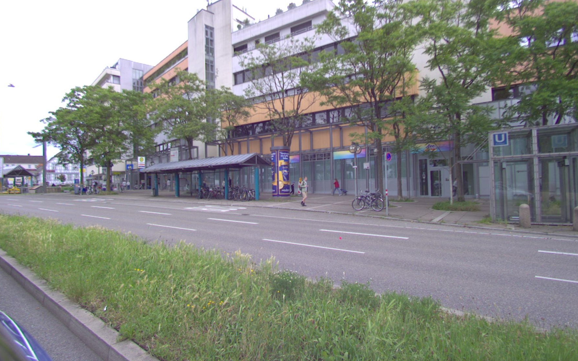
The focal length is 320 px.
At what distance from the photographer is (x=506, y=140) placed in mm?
12381

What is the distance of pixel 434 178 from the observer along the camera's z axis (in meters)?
27.3

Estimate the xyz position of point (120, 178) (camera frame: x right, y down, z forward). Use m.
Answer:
(-32.67, -0.33, 62.04)

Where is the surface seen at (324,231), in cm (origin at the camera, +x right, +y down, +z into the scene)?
(119, 168, 1107)

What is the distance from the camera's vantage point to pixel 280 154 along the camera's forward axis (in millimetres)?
25177

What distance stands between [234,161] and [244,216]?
9.43 metres

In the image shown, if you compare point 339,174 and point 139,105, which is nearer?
point 339,174

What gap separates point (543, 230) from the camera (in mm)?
10995

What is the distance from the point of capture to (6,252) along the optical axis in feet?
19.7

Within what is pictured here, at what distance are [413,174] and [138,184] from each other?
43.6 m

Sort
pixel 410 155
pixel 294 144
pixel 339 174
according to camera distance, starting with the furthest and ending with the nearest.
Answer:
pixel 294 144, pixel 339 174, pixel 410 155

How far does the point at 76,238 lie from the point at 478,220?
532 inches

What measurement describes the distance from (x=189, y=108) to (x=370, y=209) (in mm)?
22965

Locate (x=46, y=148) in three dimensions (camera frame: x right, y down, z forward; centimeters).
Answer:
(-3444, -443, 4511)

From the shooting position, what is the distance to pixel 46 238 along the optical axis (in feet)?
20.4

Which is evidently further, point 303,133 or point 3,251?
point 303,133

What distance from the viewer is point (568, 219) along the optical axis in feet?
40.8

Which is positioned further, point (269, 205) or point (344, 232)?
point (269, 205)

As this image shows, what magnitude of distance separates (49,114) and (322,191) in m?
33.5

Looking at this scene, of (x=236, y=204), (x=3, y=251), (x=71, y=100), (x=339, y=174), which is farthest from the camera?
(x=71, y=100)

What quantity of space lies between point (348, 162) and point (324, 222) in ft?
60.0

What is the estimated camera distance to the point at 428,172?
98.7 feet

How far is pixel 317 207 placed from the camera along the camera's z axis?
66.9 ft
